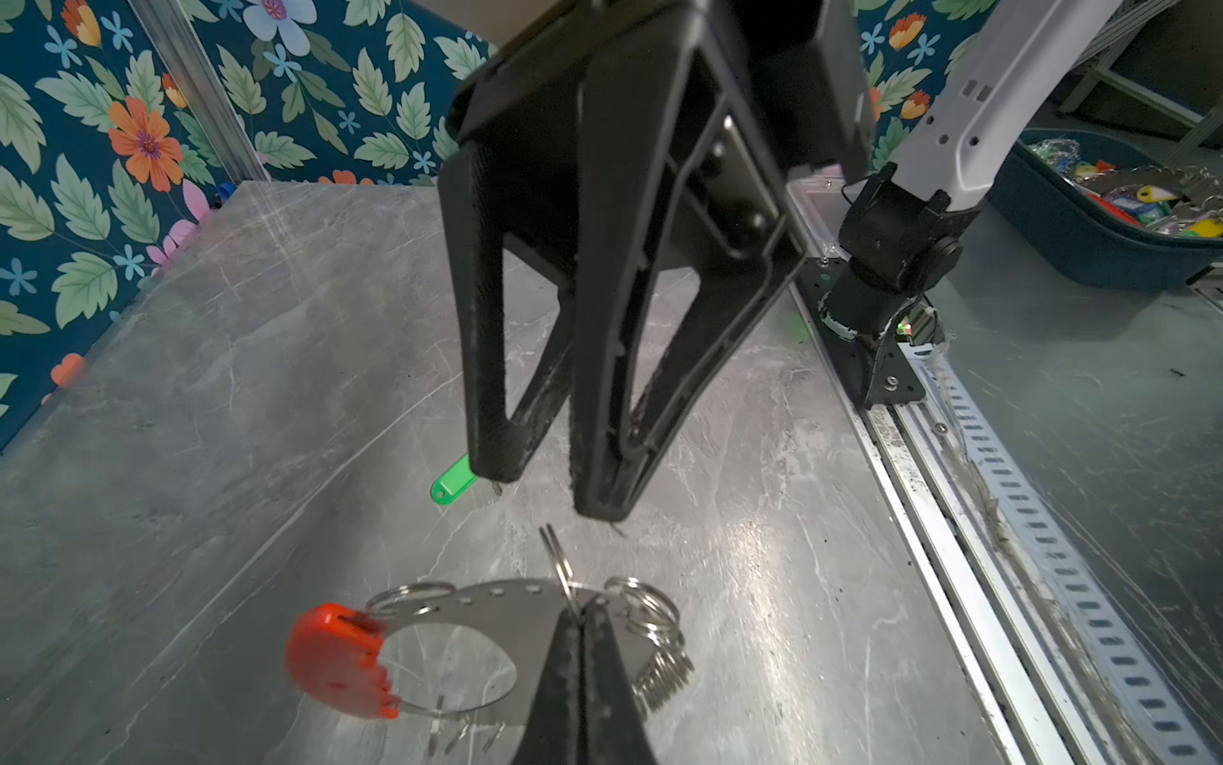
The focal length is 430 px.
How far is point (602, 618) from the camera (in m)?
0.086
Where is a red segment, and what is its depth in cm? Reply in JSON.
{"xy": [333, 646], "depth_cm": 12.0}
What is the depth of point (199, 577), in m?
0.295
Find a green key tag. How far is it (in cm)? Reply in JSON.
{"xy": [456, 479], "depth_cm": 34.3}
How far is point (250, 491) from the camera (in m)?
0.331
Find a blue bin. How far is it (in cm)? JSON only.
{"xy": [1093, 240], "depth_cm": 50.5}
